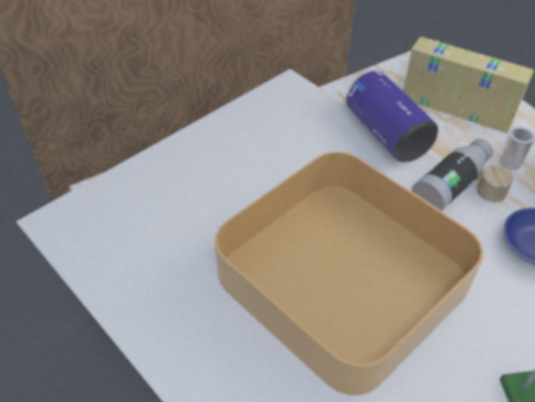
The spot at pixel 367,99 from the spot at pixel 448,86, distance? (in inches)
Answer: 5 inches
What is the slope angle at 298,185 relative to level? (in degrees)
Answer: 90°
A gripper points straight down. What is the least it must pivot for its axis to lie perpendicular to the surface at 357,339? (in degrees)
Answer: 0°
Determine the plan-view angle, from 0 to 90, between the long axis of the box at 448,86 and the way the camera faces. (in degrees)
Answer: 60°
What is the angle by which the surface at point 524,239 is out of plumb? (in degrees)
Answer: 89°
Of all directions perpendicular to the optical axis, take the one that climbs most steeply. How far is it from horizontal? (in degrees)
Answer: 42°
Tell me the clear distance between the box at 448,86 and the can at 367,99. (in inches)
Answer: 1 inch
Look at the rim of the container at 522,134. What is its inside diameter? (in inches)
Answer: 1 inch
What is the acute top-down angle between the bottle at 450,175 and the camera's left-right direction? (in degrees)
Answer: 45°
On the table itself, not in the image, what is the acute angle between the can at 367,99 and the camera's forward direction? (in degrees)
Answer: 27°
